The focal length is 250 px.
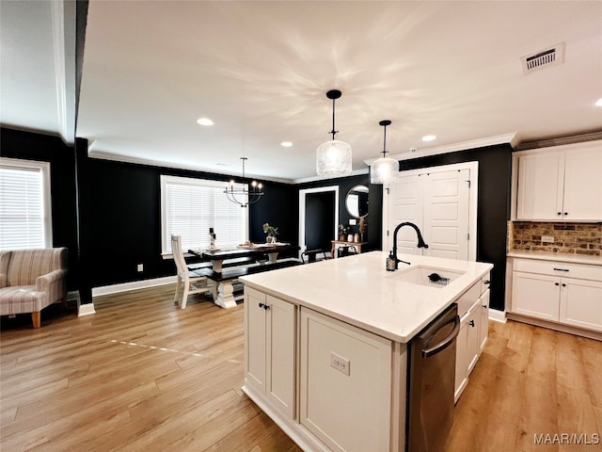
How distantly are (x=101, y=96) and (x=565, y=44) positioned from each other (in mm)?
3272

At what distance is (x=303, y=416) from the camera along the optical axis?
1481 millimetres

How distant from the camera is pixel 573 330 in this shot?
2.94m

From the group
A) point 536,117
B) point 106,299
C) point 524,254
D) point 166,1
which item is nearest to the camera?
point 166,1

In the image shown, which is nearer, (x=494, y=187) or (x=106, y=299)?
(x=494, y=187)

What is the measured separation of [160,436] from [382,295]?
1.62m

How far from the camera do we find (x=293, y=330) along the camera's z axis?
4.89ft

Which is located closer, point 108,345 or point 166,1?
point 166,1

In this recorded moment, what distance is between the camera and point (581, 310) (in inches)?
111

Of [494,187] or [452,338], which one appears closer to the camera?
[452,338]

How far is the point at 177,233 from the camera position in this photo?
501cm

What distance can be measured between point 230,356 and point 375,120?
275 centimetres

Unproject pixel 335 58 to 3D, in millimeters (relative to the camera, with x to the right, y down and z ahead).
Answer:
(214, -1042, 1586)

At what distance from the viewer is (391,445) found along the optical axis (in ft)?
3.58

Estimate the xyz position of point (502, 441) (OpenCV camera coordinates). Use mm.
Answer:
(1236, 1317, 1557)

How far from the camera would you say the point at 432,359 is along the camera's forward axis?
1208 mm

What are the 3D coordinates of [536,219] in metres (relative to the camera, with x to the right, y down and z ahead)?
(3.01, -0.08, 3.24)

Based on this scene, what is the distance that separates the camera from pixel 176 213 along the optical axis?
5004 mm

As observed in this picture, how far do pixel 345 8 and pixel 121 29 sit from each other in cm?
118

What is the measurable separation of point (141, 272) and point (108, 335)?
6.60ft

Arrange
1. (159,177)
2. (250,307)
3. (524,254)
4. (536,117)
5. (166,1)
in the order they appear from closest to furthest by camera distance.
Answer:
1. (166,1)
2. (250,307)
3. (536,117)
4. (524,254)
5. (159,177)

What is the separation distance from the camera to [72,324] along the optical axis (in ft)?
10.3

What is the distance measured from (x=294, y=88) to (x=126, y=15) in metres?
1.07
